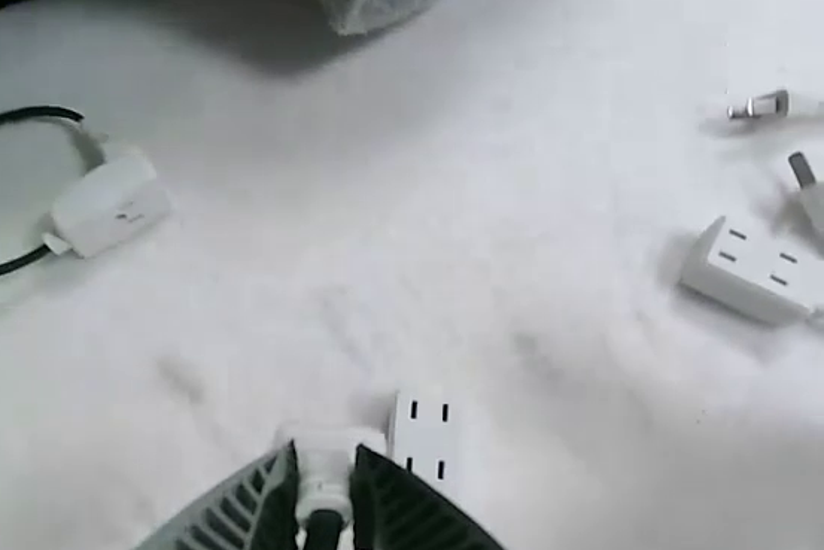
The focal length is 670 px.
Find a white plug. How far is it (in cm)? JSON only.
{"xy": [736, 266], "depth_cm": 27.7}
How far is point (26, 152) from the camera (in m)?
0.337
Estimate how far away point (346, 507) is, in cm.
12.5
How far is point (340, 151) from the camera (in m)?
0.330
